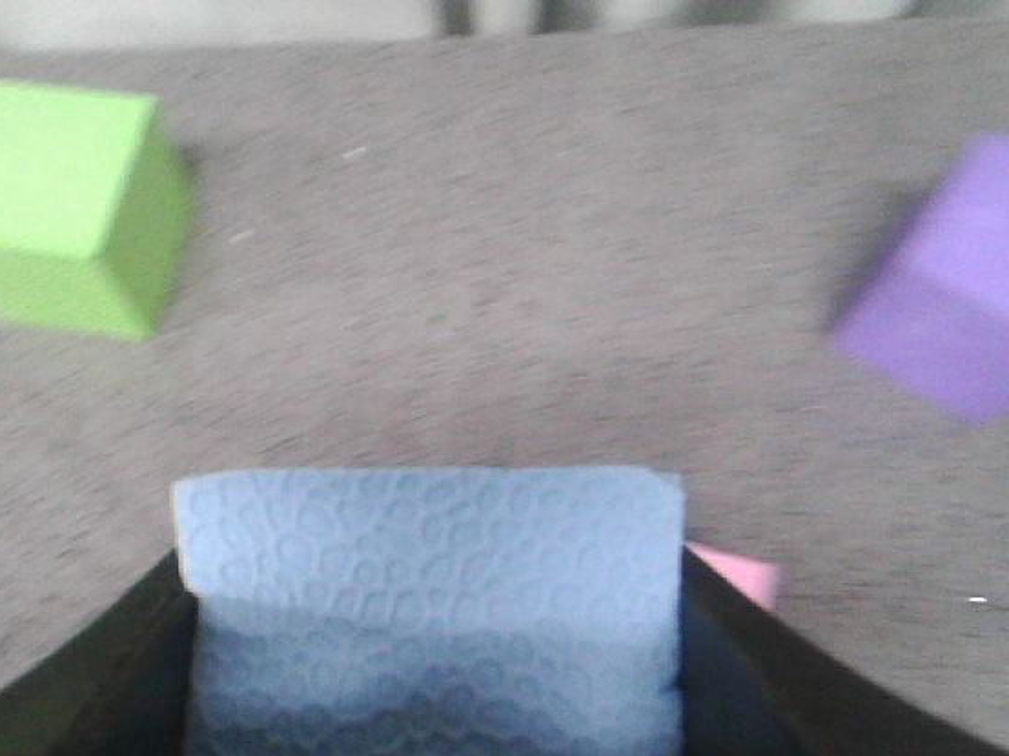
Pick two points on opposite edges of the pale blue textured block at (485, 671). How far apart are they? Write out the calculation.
Physical span ≈ 5.3 cm
Endpoints: (193, 673), (675, 670)
Span in pixels = √((675 − 193)² + (673 − 670)²) = 482 px
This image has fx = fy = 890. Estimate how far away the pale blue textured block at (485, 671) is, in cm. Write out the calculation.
Depth = focal length × physical span ÷ span in pixels = 890 × 5.3 ÷ 482 = 9.8 cm
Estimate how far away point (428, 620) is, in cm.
9.8
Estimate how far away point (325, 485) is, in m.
0.10
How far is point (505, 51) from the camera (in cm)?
38.7
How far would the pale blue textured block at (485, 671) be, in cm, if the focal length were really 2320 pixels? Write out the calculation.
Depth = focal length × physical span ÷ span in pixels = 2320 × 5.3 ÷ 482 = 25.5 cm
